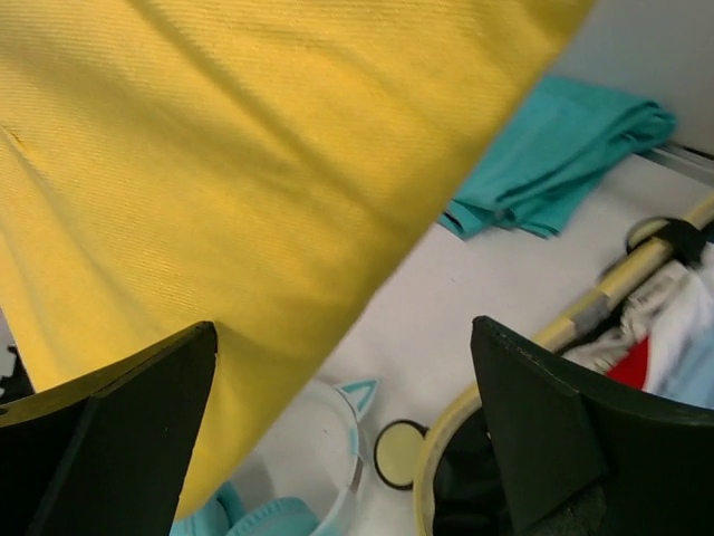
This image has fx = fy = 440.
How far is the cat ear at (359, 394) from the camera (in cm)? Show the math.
Actual size: about 3.5 cm
Endpoints: (348, 402), (378, 382)
Size in pixels = sqrt((378 - 348)^2 + (402 - 382)^2) = 36 px
Distance from the camera = focal length * actual size / size in pixels = 440 * 3.5 / 36 = 42.8 cm
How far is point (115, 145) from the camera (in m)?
0.141
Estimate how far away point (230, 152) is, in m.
0.126
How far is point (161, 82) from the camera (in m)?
0.121
